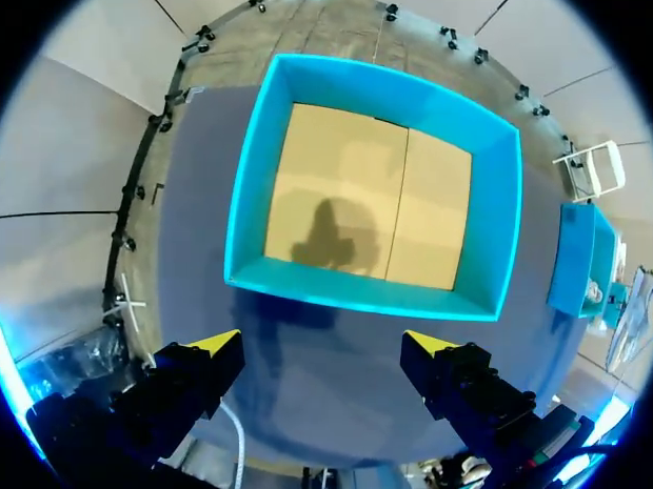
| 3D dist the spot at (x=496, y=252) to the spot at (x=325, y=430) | 540 mm |
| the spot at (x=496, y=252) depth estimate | 267 mm |
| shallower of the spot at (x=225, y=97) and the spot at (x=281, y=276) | the spot at (x=281, y=276) |
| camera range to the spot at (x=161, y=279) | 372 mm |
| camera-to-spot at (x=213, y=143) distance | 350 mm |
